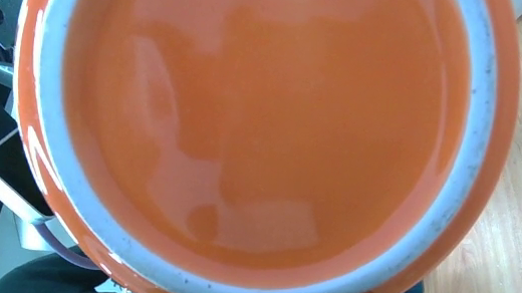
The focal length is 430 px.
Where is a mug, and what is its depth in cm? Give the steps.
Pixel: (267, 109)
Edges: (25, 150), (507, 150)
Apparent size = 507 - 25 = 482 px
Physical size: about 8.7 cm
Distance = focal length * physical size / apparent size = 430 * 8.7 / 482 = 7.8 cm
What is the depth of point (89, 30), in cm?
7.6
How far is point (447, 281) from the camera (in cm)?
38.9
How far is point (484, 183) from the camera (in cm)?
7.8
